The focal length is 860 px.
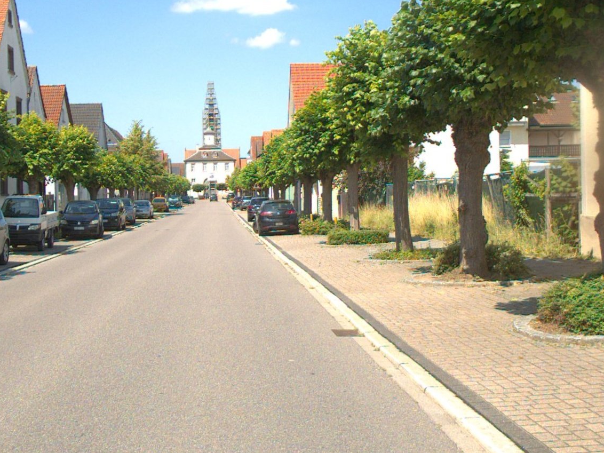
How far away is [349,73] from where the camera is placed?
18.6 m

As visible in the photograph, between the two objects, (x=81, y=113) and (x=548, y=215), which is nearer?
(x=548, y=215)

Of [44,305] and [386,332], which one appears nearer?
[386,332]

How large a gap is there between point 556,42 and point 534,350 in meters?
2.91

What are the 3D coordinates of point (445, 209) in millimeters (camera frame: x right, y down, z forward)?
(4676, -542, 28527)

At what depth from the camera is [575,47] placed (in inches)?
341

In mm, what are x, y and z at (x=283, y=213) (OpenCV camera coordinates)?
(-815, -543, 36394)

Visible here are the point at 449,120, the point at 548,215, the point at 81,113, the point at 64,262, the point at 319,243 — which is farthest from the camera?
the point at 81,113

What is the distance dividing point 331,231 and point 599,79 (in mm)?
18398

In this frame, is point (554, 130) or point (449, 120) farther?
point (554, 130)

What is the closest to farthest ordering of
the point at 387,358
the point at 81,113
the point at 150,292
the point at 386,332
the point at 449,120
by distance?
the point at 387,358 < the point at 386,332 < the point at 150,292 < the point at 449,120 < the point at 81,113

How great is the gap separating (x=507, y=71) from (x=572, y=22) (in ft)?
5.92

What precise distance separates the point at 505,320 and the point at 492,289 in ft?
10.0

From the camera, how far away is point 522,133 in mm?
73434

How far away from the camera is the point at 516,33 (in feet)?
29.6

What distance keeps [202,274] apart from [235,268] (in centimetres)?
168

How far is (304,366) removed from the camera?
8222 millimetres

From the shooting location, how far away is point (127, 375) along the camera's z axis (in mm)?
7551

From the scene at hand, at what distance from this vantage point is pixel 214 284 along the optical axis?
51.3ft

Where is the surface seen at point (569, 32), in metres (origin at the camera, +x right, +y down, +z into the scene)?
(2.65, -1.84, 8.72)

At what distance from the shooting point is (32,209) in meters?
28.0

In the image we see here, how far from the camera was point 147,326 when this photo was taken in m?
10.4

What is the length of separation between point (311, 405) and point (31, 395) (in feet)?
7.34
